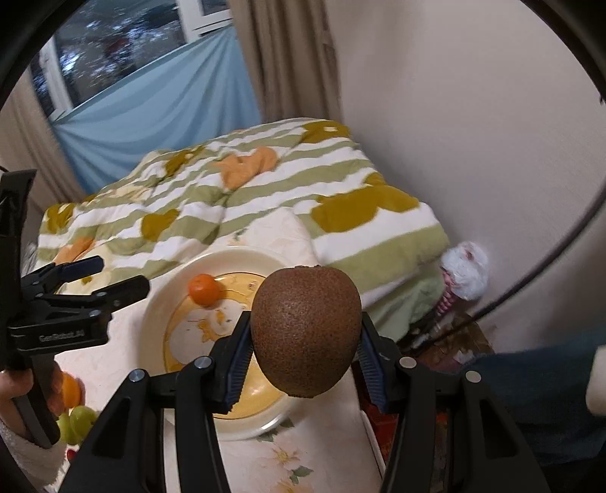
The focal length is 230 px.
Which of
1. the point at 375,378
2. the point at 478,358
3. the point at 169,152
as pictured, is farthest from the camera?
the point at 169,152

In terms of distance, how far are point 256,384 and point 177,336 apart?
0.11 meters

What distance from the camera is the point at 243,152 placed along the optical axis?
0.84 m

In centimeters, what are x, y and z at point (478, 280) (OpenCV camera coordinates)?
(46.3, 5.4, 48.9)

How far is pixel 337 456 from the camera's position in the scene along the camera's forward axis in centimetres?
14.2

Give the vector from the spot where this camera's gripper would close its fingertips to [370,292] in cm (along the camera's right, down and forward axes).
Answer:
(12.2, 2.3, 28.2)

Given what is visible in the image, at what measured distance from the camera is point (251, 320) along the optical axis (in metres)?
0.10

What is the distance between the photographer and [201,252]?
552 mm

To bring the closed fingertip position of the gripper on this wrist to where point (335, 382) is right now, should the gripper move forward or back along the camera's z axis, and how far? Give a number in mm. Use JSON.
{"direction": "back", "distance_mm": 30}

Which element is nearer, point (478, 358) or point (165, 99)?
point (478, 358)

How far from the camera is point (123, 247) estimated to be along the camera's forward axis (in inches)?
23.58

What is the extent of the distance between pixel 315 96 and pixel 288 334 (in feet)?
4.45

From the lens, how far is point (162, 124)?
1027 millimetres

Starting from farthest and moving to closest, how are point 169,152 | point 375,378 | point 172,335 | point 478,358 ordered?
point 169,152
point 478,358
point 172,335
point 375,378

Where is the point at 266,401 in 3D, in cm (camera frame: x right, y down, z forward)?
(-3.3, 12.7, 17.9)

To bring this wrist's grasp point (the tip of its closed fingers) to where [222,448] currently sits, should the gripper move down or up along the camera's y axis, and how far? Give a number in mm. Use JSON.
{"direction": "down", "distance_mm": 142}

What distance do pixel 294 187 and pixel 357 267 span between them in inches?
14.16

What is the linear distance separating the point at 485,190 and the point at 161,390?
2.139ft

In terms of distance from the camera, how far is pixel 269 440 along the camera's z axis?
6.36 inches

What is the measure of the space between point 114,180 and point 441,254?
1.79 m

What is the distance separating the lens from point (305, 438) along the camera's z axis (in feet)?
0.52

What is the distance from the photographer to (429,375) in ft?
0.21

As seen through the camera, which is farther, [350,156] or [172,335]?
[350,156]

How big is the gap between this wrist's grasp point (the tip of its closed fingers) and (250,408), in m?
0.12

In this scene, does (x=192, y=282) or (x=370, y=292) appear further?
(x=370, y=292)

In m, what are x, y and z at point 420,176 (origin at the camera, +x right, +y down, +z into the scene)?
(0.394, -0.279, 0.679)

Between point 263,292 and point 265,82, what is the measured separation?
1.27 metres
